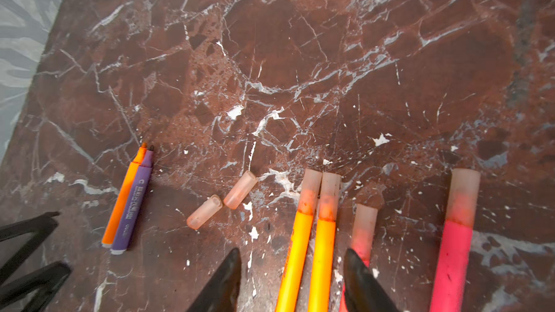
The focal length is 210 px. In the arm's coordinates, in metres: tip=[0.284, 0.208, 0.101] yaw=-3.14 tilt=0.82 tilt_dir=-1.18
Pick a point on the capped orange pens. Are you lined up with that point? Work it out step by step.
Capped orange pens: pixel (323, 260)
Spot straight below the gripper: (325, 233)
Error right in the image ≈ -0.003 m
Error up in the image ≈ -0.018 m
Image right, in the arm's axes = (cos(yaw), sin(yaw)) = (cos(-3.14), sin(-3.14)) = (-1.000, -0.002)
Image up, in the arm's axes = (-sin(yaw), cos(yaw)) = (0.002, -1.000)
Move = error right * image right + error up * image up = -0.003 * (-1.000, -0.002) + (-0.018) * (0.002, -1.000) = (0.003, 0.018) m
Target = tip + move = (0.284, 0.208) + (0.003, 0.018) = (0.287, 0.226) m
Distance to move = sqrt(0.003^2 + 0.018^2) = 0.018 m
Lined up (within 0.02 m)? 0.018 < 0.02, so yes
